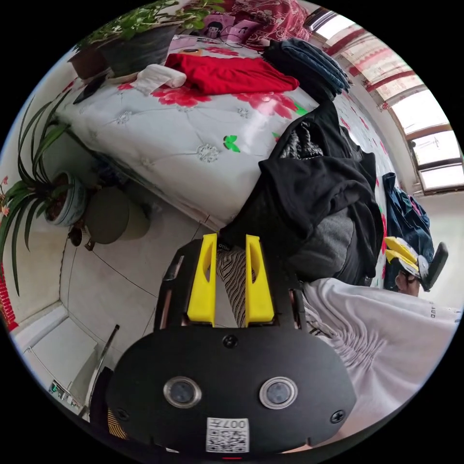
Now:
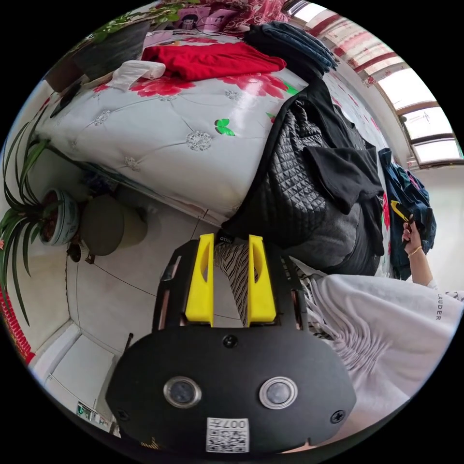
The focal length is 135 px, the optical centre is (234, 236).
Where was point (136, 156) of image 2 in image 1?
[151, 158]
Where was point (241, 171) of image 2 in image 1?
[241, 184]
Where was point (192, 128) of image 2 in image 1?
[203, 141]
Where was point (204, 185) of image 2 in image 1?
[207, 193]
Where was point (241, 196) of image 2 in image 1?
[239, 206]
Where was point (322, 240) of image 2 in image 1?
[311, 255]
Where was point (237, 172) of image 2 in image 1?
[237, 184]
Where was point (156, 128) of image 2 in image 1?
[172, 136]
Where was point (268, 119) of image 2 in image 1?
[273, 138]
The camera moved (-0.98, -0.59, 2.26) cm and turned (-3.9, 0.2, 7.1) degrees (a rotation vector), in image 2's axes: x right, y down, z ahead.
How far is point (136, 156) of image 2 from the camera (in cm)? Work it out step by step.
Same point in image 1: (151, 158)
Lens distortion: too large to triangulate
Depth ~ 14.7 cm
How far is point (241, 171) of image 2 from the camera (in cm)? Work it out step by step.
Same point in image 1: (241, 184)
Lens distortion: small
Without the rotation = (241, 184) rotated by (3.9, -0.2, -7.1) degrees = (233, 173)
Shift in x = 233 - 241 = -8 px, too small to triangulate
Depth ~ 17.0 cm
